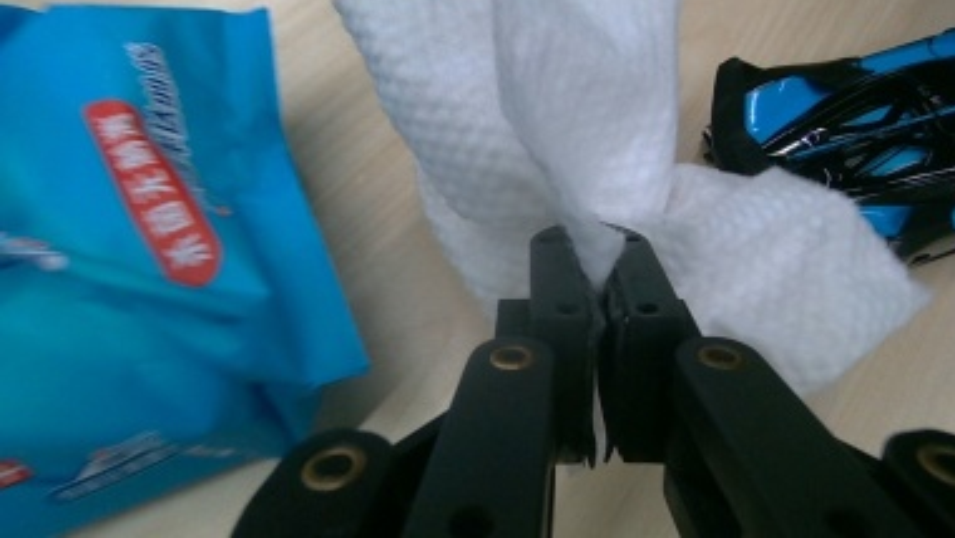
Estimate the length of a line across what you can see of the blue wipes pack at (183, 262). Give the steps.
Real size ≈ 11.6 cm
Endpoints: (183, 8), (183, 483)
Size in the image = 483 - 8 = 475 px
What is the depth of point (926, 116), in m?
0.148
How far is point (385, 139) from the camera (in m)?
0.176
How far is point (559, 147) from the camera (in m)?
0.090
